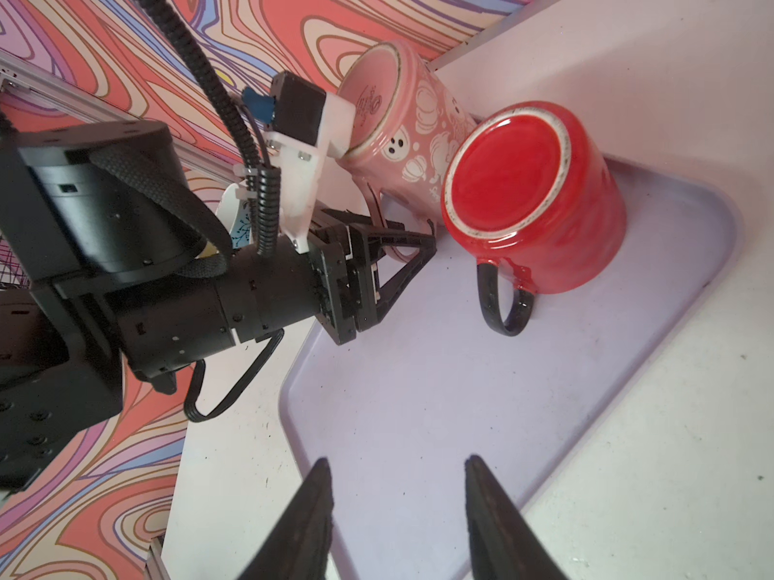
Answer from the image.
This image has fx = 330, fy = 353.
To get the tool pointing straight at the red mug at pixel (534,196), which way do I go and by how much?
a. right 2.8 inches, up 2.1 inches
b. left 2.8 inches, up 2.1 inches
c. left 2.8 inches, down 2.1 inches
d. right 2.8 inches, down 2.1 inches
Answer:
a
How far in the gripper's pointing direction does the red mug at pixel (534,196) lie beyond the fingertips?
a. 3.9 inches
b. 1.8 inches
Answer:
a
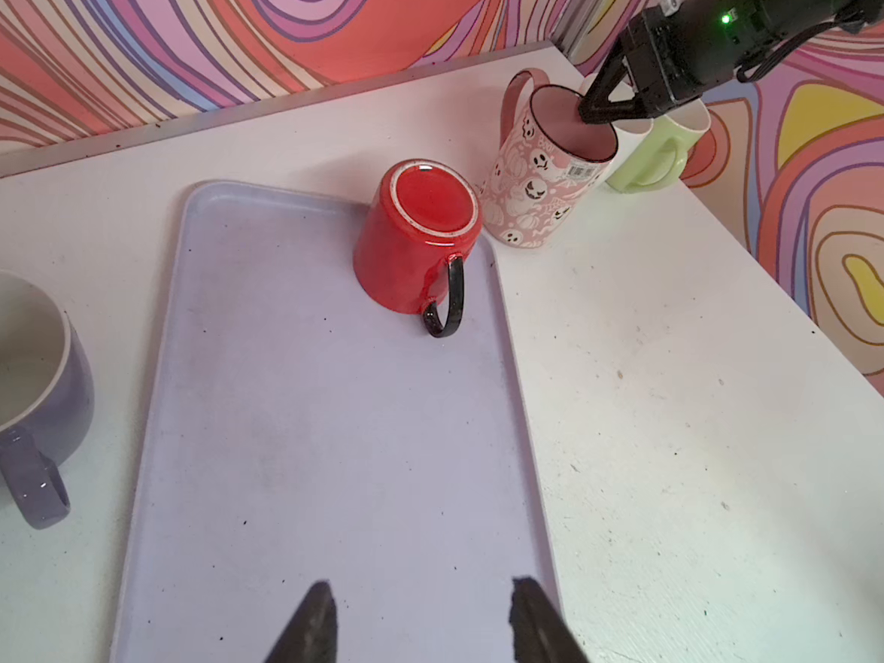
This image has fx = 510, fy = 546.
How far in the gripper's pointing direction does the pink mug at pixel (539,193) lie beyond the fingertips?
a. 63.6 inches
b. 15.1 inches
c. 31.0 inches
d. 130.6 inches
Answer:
b
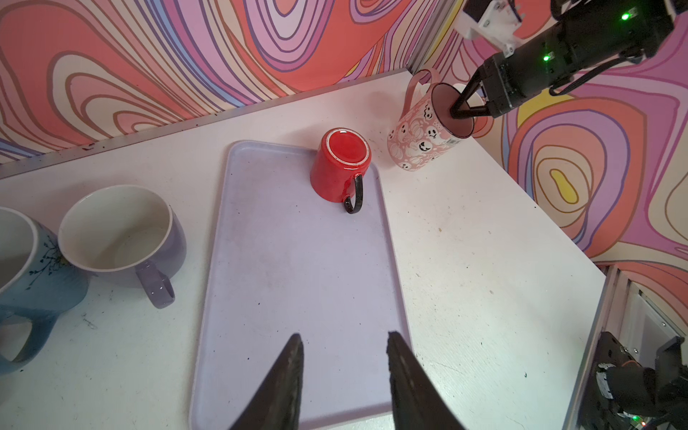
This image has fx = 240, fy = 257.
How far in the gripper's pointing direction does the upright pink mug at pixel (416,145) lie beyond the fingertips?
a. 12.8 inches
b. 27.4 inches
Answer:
a
